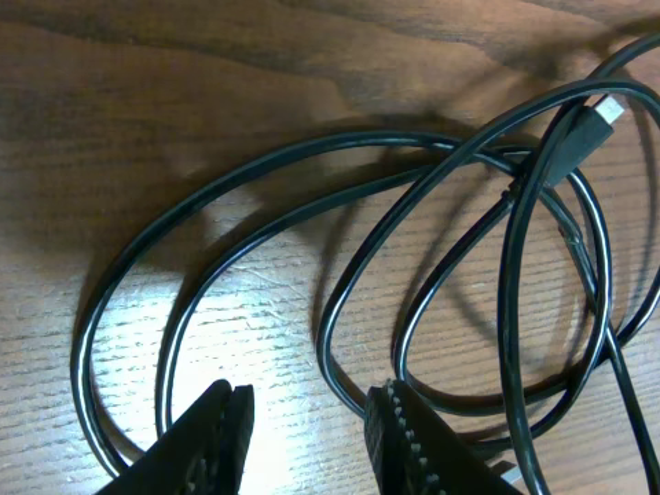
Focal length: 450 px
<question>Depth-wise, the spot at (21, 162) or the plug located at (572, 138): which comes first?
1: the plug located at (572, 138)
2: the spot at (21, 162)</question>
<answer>2</answer>
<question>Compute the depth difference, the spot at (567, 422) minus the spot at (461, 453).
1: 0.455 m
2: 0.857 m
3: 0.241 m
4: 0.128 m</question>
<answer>4</answer>
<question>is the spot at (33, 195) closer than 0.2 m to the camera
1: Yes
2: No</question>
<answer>1</answer>
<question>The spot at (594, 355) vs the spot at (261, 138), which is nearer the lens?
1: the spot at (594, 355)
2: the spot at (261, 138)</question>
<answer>2</answer>
